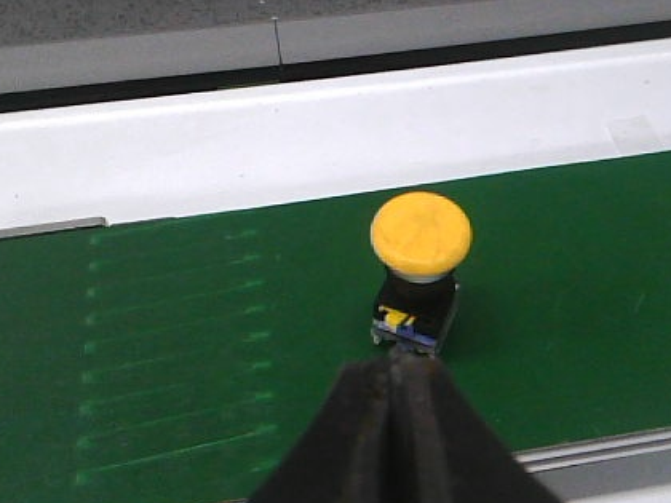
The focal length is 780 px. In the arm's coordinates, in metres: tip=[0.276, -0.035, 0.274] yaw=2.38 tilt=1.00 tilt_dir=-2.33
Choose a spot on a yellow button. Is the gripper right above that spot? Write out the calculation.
Yellow button: at (420, 232)
Spot straight below the gripper: below the picture
Offset right in the picture: about 0.019 m
Offset up in the picture: about 0.138 m
Picture right, in the arm's axes = (cos(yaw), sin(yaw)) = (cos(2.38), sin(2.38)) = (-0.724, 0.690)
Picture up, in the arm's axes = (-sin(yaw), cos(yaw)) = (-0.690, -0.724)
Move = offset right * picture right + offset up * picture up = 0.019 * (-0.724, 0.690) + 0.138 * (-0.690, -0.724) = (-0.109, -0.087) m
Goal = tip + move = (0.276, -0.035) + (-0.109, -0.087) = (0.167, -0.122) m
Distance to move = sqrt((-0.109)^2 + (-0.087)^2) = 0.139 m
Lined up (within 0.02 m)? 0.139 >= 0.02, so no
